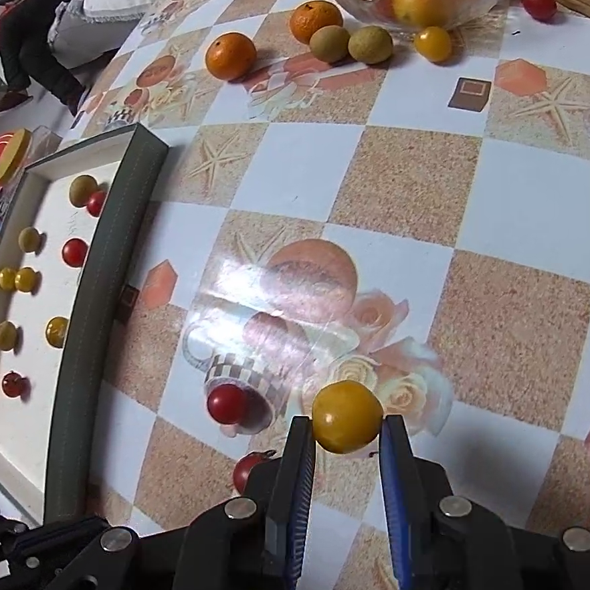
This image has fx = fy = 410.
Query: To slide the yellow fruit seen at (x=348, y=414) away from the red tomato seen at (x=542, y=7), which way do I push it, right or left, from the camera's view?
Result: left
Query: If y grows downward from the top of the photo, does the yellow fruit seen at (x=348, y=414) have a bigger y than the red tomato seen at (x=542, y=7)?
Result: yes
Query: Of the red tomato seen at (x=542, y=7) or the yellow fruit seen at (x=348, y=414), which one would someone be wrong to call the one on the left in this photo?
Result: the red tomato
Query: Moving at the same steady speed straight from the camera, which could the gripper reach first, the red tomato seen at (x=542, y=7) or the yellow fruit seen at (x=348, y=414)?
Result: the yellow fruit
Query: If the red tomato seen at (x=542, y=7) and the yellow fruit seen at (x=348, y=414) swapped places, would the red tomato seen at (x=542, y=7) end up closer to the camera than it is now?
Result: yes
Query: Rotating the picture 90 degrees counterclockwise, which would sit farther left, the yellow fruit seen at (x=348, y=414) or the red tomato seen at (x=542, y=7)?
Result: the red tomato
